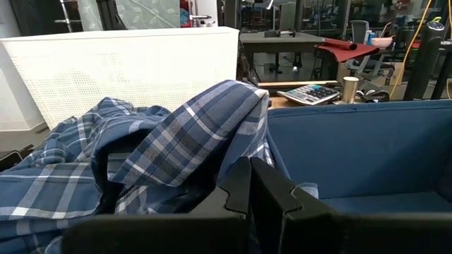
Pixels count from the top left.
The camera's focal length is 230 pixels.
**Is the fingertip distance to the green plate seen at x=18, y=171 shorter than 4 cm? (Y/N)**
The camera can't see the green plate from here.

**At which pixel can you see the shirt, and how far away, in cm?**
x=212, y=120, 10.1 cm

